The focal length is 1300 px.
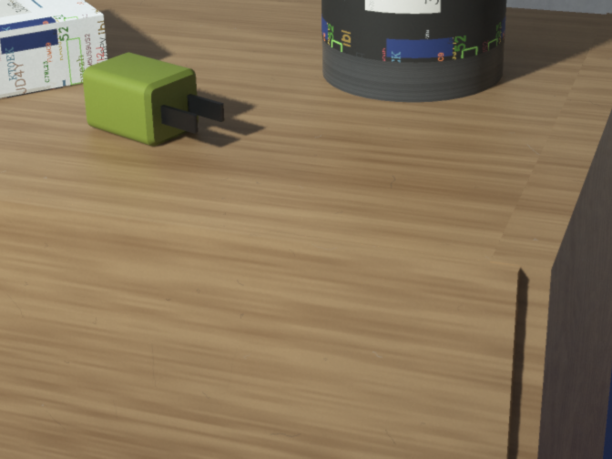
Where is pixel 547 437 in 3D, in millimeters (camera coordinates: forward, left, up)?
(398, -73, -63)

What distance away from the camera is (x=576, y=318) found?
43.6 centimetres

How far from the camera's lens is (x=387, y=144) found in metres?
0.434

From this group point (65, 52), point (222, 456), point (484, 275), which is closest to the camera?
point (484, 275)

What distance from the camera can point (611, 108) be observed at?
45.8 centimetres

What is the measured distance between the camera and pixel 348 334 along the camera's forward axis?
1.239 ft

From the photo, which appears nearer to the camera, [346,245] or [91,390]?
[346,245]

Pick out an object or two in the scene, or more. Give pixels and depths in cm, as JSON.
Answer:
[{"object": "plug", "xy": [145, 99], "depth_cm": 42.6}]

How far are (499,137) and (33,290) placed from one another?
0.161 metres

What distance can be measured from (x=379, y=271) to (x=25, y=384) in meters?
0.135

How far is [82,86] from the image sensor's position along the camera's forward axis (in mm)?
491

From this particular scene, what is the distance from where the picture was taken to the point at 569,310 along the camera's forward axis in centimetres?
41.0

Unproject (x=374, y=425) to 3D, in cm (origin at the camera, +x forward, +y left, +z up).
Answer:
(38.9, -2.0, -5.8)

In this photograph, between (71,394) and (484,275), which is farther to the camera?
(71,394)

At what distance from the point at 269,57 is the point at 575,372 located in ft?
0.562

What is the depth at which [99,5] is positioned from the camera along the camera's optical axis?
0.589 metres

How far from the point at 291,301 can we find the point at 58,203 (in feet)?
0.259

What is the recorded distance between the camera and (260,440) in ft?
1.330
